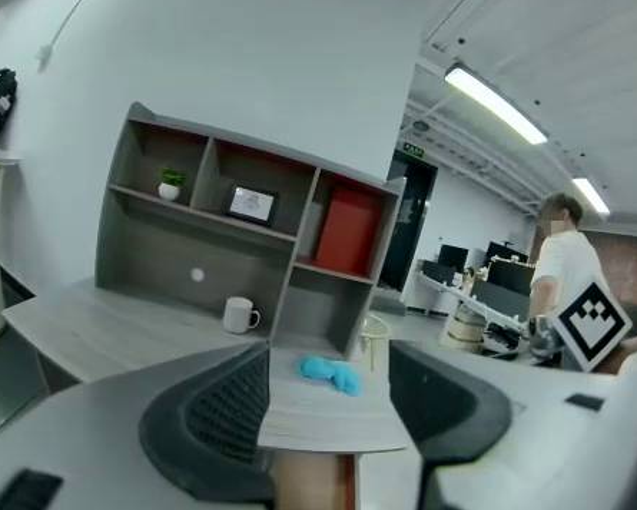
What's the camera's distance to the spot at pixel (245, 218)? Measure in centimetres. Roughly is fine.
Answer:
67 cm
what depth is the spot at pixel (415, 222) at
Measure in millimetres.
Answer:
3789 mm
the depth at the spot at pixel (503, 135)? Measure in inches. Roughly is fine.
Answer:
77 in
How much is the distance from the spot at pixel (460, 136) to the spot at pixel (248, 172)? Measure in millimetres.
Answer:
2964 mm
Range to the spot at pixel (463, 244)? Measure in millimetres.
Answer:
3756 mm
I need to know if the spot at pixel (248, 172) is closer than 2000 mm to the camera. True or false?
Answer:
true
